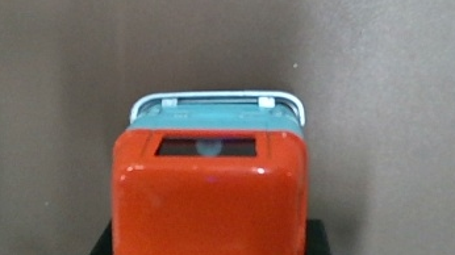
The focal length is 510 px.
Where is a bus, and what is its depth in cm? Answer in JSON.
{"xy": [208, 171], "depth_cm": 11.5}
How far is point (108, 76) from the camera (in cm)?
16.4
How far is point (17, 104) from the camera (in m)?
0.17
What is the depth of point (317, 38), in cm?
16.2
